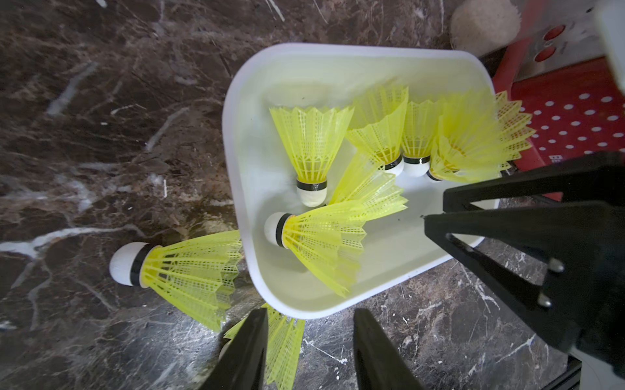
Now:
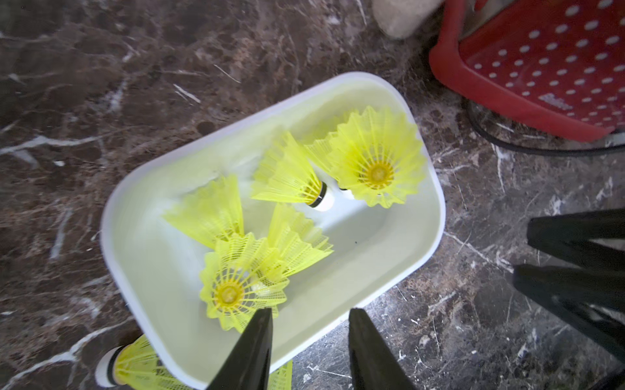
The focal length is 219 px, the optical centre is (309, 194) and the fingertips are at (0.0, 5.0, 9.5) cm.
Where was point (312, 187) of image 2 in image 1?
[392, 151]
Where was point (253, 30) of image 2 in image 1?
out of view
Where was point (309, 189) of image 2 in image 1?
[388, 152]
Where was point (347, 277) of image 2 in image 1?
[375, 255]
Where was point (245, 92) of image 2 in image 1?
[329, 36]
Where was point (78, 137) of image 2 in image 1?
out of view
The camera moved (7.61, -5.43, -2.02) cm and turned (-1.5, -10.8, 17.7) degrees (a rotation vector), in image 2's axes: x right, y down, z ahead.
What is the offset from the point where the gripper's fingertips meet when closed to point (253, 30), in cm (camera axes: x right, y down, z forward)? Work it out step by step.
Match in image 1: out of view, so can't triangulate
Estimated depth ~ 22.1 cm
Right of the camera ~ -5.7 cm
Down from the camera ~ -15.6 cm
Offset = (right, down, depth) - fingertips = (-5.7, -15.6, 22.1) - (0.0, 5.0, 9.5) = (-5.7, -20.6, 12.6) cm
Between the fingers? no
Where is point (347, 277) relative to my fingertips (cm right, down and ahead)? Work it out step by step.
Match in image 1: (375, 255)
Lens distortion: small
Without the rotation = (375, 255) rotated by (1.5, 10.8, -17.7) degrees = (439, 223)
Shift in x = 439 - 347 = 92 px
Pixels from centre = 439 - 309 = 130 px
Depth = (focal length * move right - pixels from centre * move ahead) / shift = (219 * 7.61 - 130 * (-2.02)) / 92 = (1666.59 - (-262.6)) / 92 = 1929.19 / 92 = 21.0 cm
Right of the camera ~ 3.6 cm
Down from the camera ~ 7.5 cm
Offset = (right, down, depth) - fingertips = (3.6, 7.5, 21.0) - (0.0, 5.0, 9.5) = (3.6, 2.5, 11.5) cm
Between the fingers? no
